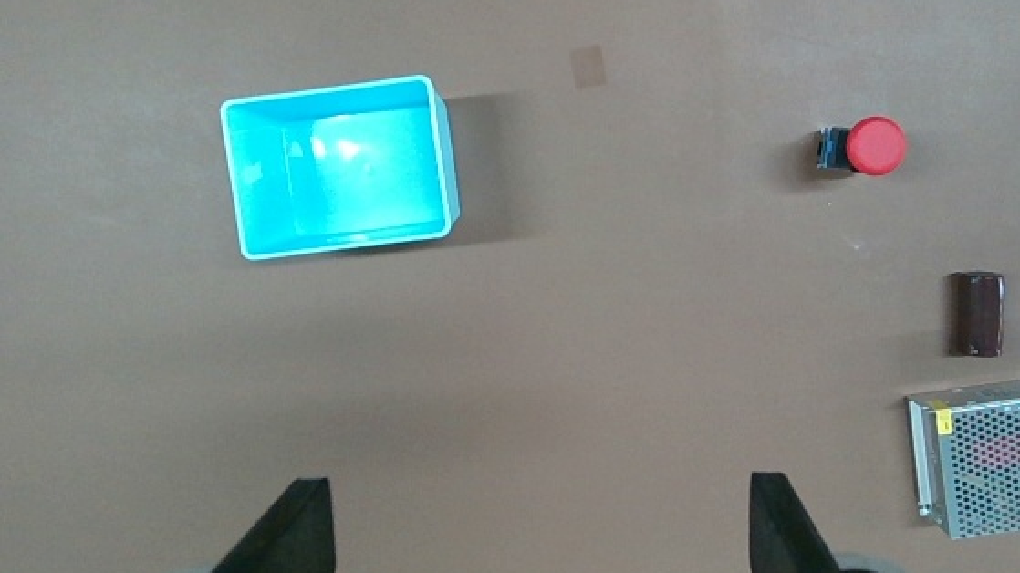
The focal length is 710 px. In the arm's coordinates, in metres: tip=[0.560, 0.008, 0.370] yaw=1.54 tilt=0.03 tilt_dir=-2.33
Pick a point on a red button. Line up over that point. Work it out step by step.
Red button: at (878, 145)
Where the gripper would land: (589, 272)
Gap right in the picture ≈ 0.194 m
Gap up in the picture ≈ 0.090 m
Picture right, in the arm's axes = (cos(yaw), sin(yaw)) = (cos(1.54), sin(1.54)) = (0.031, 1.000)
Picture up, in the arm's axes = (-sin(yaw), cos(yaw)) = (-1.000, 0.031)
Move = gap right × picture right + gap up × picture up = 0.194 × (0.031, 1.000) + 0.090 × (-1.000, 0.031) = (-0.084, 0.197) m
Target = tip + move = (0.560, 0.008) + (-0.084, 0.197) = (0.476, 0.205) m
Length of the move = √((-0.084)² + 0.197²) = 0.214 m
Lined up before moving (within 0.02 m)? 0.214 ≥ 0.02, so no
